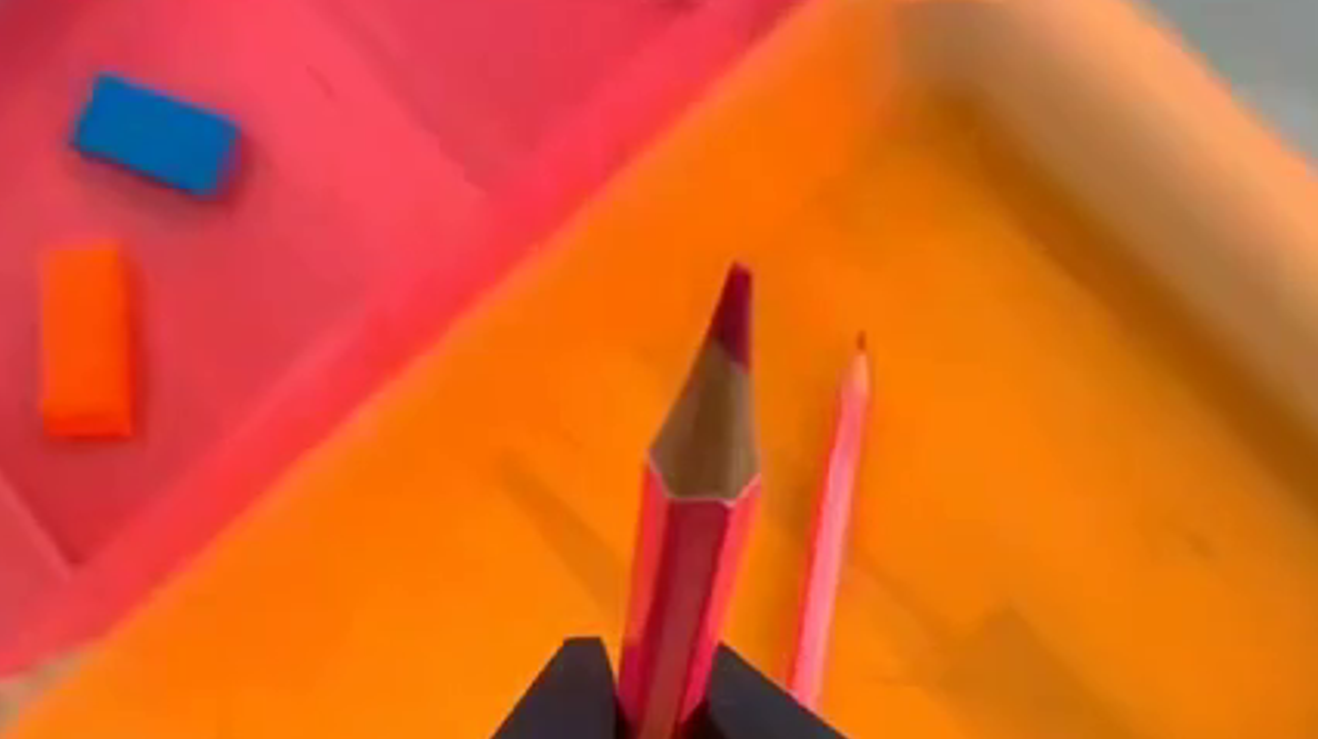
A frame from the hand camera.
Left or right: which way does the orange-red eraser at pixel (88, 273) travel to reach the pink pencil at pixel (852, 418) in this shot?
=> Right
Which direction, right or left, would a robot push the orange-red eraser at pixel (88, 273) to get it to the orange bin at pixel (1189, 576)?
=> Right
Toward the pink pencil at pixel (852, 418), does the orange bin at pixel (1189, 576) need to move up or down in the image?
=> Up
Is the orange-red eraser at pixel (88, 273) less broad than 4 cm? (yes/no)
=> Yes
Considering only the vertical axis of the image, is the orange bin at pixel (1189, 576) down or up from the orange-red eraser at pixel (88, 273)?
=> Down
